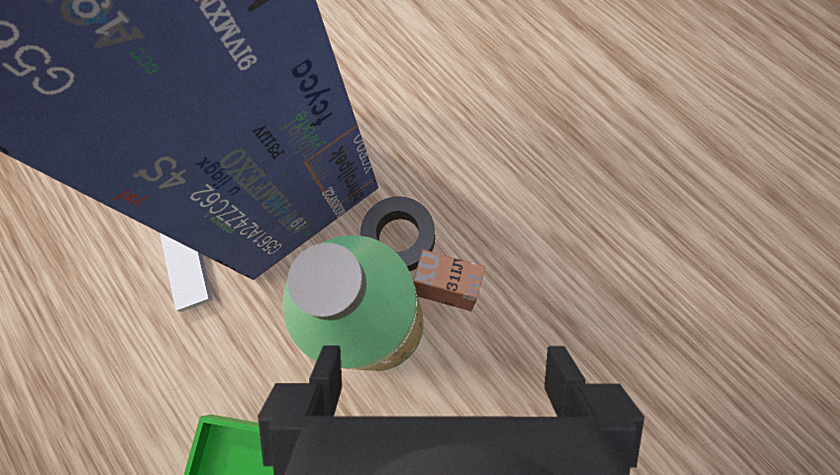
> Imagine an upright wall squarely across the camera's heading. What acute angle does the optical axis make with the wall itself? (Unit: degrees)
17
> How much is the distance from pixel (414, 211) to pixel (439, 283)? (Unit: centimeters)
8
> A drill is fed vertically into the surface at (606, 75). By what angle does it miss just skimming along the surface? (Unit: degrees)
90
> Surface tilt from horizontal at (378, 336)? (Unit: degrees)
57
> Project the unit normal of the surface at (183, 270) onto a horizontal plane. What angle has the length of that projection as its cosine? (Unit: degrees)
90
